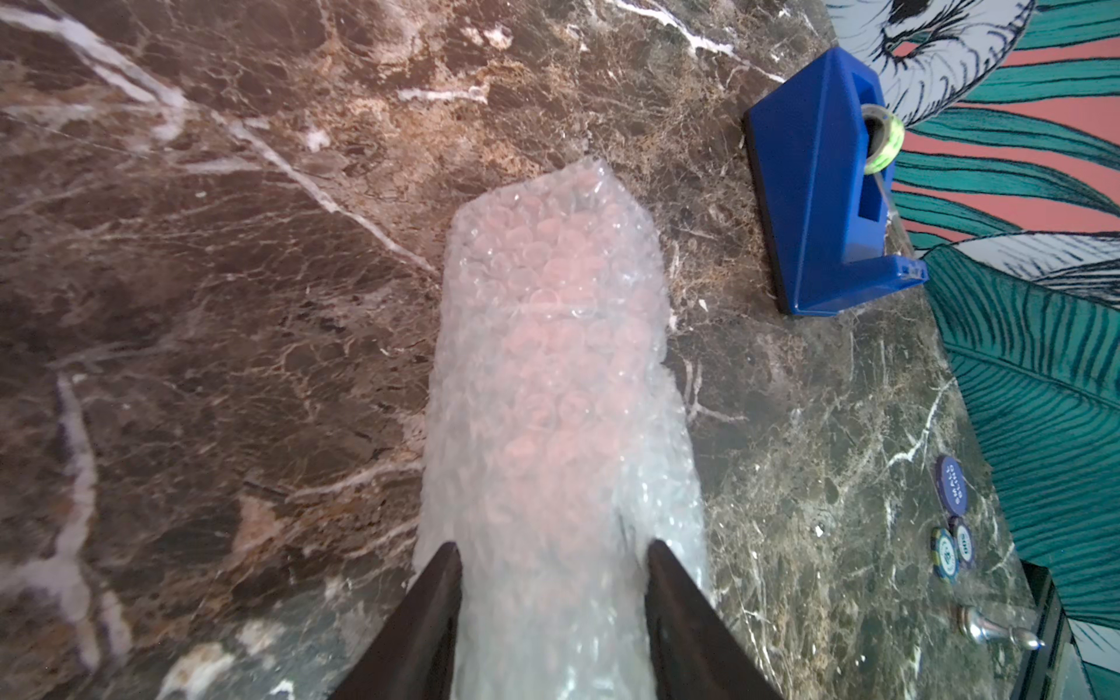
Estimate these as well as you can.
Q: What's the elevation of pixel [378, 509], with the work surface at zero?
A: Approximately 0.000m.
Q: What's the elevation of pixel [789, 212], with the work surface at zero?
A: Approximately 0.021m.
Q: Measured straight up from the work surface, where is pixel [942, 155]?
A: Approximately 0.033m.
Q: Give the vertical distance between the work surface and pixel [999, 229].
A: Approximately 0.053m.
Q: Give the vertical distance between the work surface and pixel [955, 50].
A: Approximately 0.066m.
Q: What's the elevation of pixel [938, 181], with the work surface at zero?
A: Approximately 0.024m.
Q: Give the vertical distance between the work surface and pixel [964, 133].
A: Approximately 0.053m.
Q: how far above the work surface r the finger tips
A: Approximately 0.062m.
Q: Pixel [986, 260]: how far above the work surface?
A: Approximately 0.038m.
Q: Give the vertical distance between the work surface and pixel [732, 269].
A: Approximately 0.000m.
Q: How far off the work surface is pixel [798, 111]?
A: Approximately 0.039m.
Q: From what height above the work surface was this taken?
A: Approximately 0.153m.
